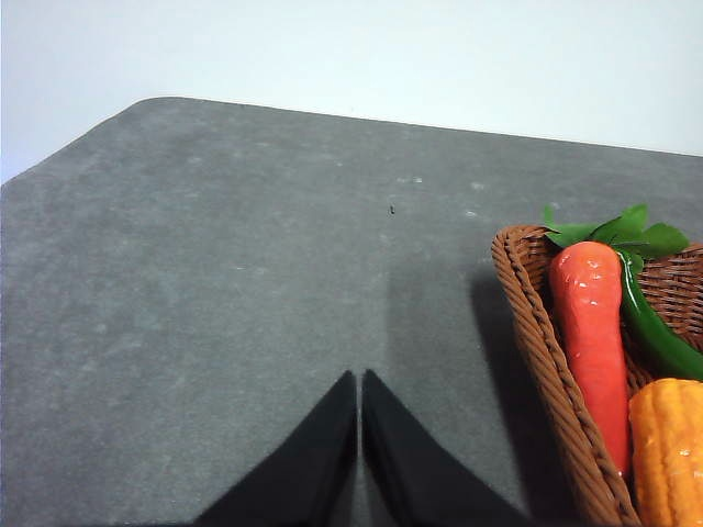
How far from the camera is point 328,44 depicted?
67.5cm

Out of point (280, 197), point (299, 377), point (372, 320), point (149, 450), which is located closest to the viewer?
point (149, 450)

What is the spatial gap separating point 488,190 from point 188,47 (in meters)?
0.45

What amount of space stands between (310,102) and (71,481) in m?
0.60

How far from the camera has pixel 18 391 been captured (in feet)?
0.86

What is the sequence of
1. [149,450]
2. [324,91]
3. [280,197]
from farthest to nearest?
[324,91] → [280,197] → [149,450]

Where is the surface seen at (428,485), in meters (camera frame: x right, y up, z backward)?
(0.010, -0.034, -0.076)

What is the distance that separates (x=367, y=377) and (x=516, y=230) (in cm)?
23.3

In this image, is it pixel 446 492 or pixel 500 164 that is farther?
pixel 500 164

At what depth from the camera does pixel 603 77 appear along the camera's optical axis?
68.2cm

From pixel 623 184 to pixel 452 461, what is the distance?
622mm

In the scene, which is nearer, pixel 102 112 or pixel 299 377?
pixel 299 377

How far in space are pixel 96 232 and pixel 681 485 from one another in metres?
0.41

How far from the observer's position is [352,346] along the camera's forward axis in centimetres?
31.8

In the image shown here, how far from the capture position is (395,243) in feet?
1.43

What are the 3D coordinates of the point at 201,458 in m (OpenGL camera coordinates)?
(-0.079, -0.094, -0.241)

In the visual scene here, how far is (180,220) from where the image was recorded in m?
0.43

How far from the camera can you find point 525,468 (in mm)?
254

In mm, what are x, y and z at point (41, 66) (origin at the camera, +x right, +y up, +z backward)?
(-461, 280, -710)

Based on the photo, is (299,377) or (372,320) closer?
(299,377)

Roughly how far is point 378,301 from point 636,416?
7.05 inches

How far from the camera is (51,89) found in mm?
729

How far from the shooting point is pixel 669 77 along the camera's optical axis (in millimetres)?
678
